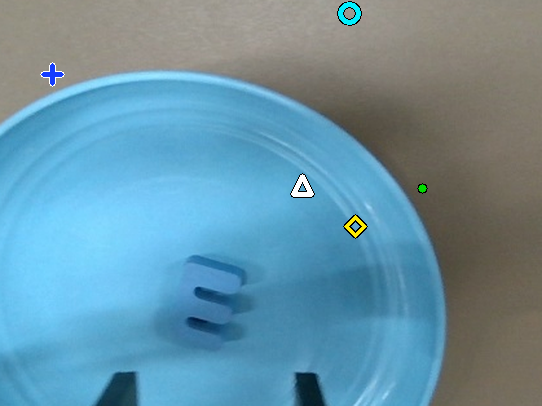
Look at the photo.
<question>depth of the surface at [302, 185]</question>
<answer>18.5 centimetres</answer>
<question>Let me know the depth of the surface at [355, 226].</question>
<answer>18.6 centimetres</answer>
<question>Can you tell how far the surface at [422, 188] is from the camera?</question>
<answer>19.5 centimetres</answer>
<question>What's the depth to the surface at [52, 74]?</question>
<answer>18.2 centimetres</answer>
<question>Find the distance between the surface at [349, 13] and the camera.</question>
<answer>17.7 centimetres</answer>
